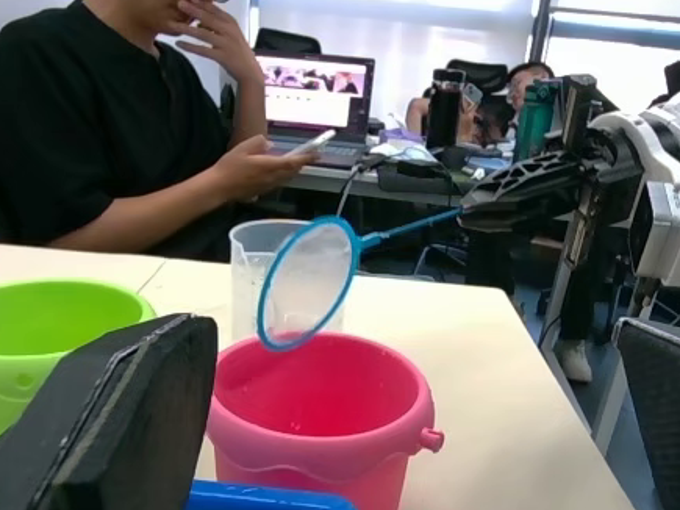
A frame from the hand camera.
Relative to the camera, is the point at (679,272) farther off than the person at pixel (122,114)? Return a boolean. false
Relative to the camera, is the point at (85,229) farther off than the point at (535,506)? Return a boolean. true
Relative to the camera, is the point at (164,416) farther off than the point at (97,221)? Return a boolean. false
